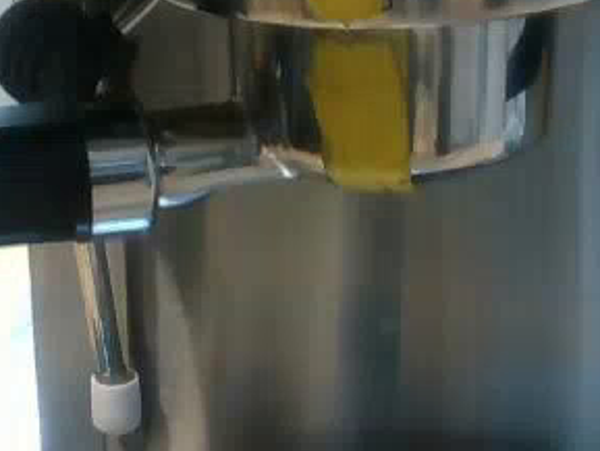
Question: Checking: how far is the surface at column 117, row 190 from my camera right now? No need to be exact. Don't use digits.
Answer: two hundred twenty-eight millimetres

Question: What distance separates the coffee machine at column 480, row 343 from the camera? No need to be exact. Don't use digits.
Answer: three hundred seventeen millimetres

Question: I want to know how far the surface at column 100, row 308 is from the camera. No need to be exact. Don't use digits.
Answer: three hundred eighteen millimetres

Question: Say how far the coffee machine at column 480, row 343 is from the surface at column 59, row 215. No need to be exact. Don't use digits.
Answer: one hundred thirty millimetres

